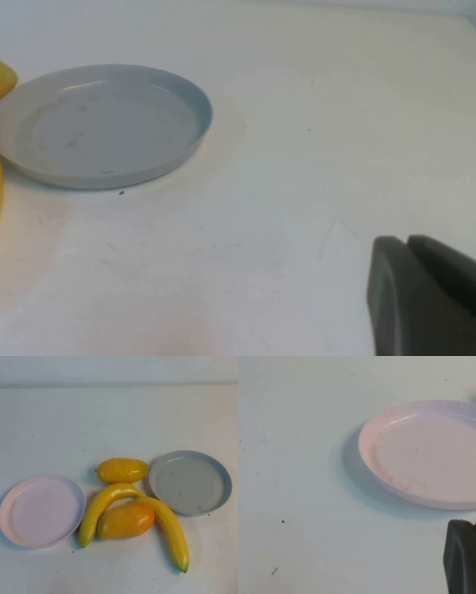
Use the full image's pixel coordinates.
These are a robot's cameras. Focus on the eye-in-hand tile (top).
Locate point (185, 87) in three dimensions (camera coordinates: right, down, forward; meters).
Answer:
(-0.052, -0.102, 0.457)

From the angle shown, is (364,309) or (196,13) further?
(196,13)

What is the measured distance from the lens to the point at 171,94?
0.461 metres

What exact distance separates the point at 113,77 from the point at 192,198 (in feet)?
0.636

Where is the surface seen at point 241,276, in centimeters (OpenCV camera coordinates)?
(0.4, 5.9, 29.5)

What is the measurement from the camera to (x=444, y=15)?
2.477ft

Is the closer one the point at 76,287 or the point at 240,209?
the point at 76,287

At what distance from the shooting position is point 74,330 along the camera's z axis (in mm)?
257

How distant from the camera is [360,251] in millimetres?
322

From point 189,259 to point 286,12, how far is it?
0.537 meters

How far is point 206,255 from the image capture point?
0.307 meters

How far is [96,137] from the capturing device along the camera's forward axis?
0.401 metres

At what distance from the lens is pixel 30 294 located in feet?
0.900

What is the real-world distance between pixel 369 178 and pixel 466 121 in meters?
0.169

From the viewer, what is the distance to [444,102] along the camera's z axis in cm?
50.9

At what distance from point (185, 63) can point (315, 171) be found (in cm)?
24.5

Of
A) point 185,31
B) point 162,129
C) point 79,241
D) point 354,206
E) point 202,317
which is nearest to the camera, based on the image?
point 202,317

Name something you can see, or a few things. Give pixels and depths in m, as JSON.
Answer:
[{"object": "grey plate", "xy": [200, 119], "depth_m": 0.425}]
